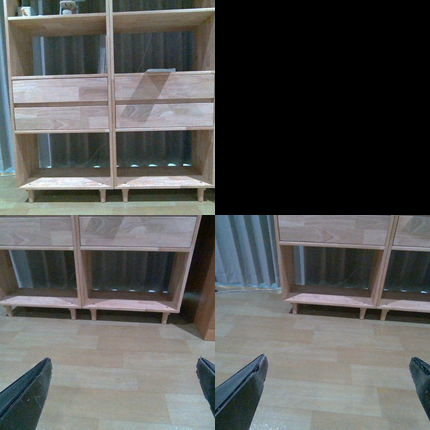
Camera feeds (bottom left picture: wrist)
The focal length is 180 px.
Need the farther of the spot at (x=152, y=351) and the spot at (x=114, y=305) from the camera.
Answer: Looks like the spot at (x=114, y=305).
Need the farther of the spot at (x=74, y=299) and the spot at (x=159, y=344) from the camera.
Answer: Looks like the spot at (x=74, y=299).
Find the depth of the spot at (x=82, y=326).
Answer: Close to 1102 mm.
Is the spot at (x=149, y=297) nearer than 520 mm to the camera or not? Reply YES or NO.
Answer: NO
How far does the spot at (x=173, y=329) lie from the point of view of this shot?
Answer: That's 1078 mm.
